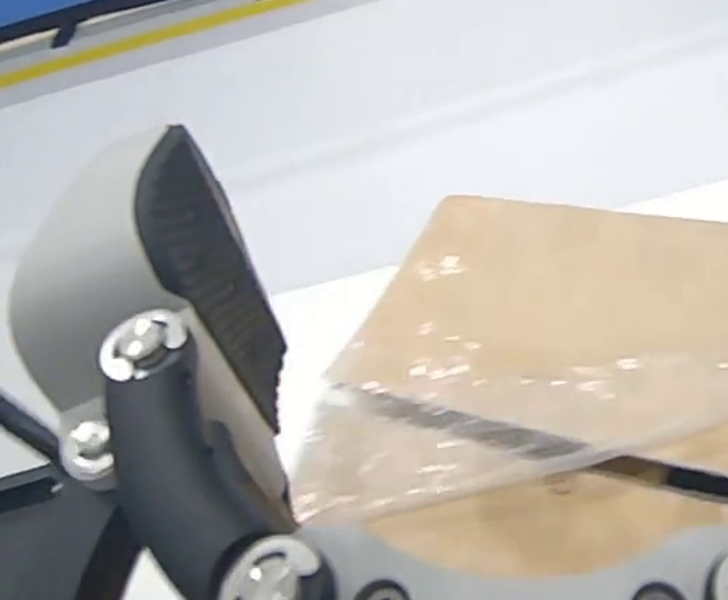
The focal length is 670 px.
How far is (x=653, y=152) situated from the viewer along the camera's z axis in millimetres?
1307

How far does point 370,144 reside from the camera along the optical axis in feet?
5.278

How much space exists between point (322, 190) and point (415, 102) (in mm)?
340

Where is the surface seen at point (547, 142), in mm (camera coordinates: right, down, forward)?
(400, -340, 1420)

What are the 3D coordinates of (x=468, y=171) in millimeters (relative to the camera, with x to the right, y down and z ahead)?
(222, -274, 1447)

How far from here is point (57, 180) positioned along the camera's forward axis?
1896 mm

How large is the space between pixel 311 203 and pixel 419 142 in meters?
0.286

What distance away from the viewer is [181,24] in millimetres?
2307

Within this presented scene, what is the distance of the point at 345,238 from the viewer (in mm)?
1442

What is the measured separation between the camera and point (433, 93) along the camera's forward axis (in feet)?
5.406

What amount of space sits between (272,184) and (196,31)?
3.062 ft

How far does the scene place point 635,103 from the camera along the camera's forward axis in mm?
1406

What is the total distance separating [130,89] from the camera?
82.51 inches

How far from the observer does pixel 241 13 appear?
7.296ft

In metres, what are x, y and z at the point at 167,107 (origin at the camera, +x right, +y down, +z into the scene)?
(-0.564, -0.544, 1.977)
